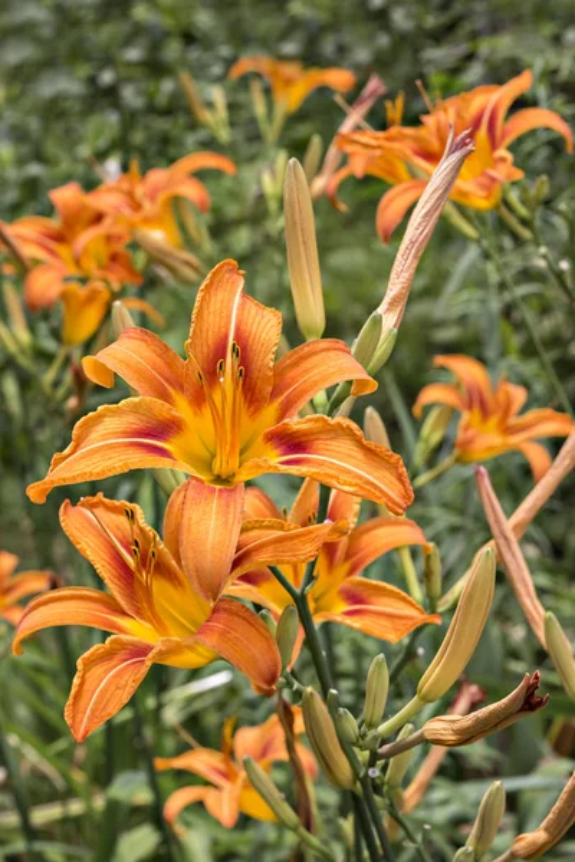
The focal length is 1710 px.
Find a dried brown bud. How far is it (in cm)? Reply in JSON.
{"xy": [486, 716], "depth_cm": 51.3}
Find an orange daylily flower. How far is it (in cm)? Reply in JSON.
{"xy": [229, 407], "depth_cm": 57.4}
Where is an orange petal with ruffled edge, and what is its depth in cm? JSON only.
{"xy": [121, 446], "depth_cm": 53.5}
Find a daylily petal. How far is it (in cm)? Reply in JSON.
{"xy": [332, 460], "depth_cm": 52.6}
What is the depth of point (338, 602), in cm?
61.9
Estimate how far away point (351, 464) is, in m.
0.522
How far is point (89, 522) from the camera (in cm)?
59.1
